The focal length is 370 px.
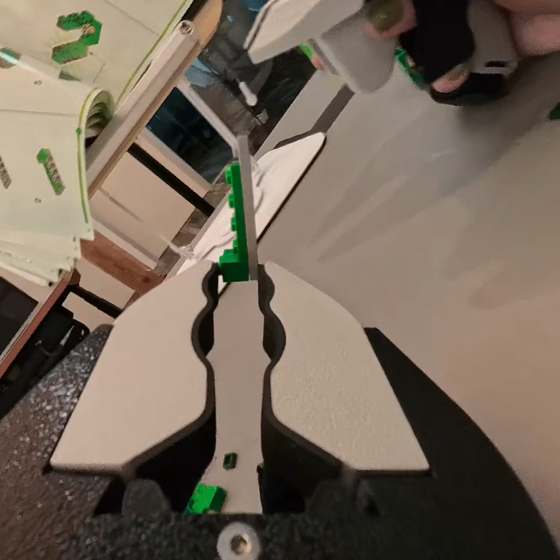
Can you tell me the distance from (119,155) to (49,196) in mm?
89

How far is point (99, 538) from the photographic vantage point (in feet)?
0.151

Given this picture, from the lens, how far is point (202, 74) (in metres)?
3.364

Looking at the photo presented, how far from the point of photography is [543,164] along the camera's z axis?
0.183m

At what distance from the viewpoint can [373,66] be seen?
0.634 feet

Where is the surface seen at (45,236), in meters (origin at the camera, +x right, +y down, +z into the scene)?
(-0.209, -0.038, 0.299)

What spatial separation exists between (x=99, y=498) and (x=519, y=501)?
6.7cm

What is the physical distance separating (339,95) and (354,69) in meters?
0.277

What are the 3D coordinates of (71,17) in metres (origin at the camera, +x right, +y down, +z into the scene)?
(-0.195, -0.243, 0.323)

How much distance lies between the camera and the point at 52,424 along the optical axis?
64mm

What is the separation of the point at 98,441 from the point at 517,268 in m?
0.164

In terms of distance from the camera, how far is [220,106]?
3511 millimetres

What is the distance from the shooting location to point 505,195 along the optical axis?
18.8 cm

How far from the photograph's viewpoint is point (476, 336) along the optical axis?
155 millimetres

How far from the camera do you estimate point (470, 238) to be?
0.612 ft

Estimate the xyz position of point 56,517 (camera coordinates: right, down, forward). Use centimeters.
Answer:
(-3.4, 3.6, 5.1)
